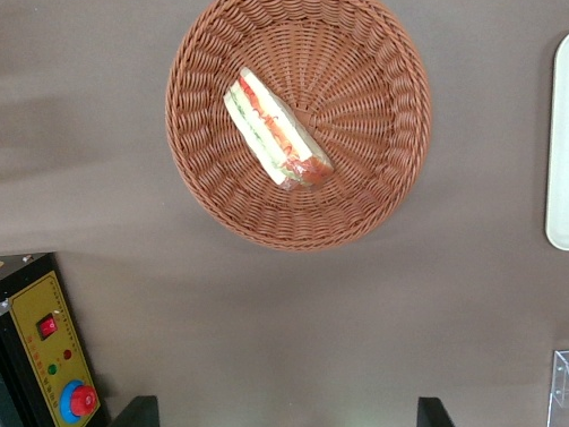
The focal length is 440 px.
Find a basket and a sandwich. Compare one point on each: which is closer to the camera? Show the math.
Basket: pixel (367, 155), depth ≈ 53.2 cm
Sandwich: pixel (277, 130), depth ≈ 43.9 cm
Depths: 43.9 < 53.2
Closer: sandwich
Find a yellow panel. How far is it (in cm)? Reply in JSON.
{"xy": [44, 355], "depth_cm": 56.5}
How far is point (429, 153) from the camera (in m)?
0.54
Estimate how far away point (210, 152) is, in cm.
53.3
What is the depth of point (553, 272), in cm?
59.1
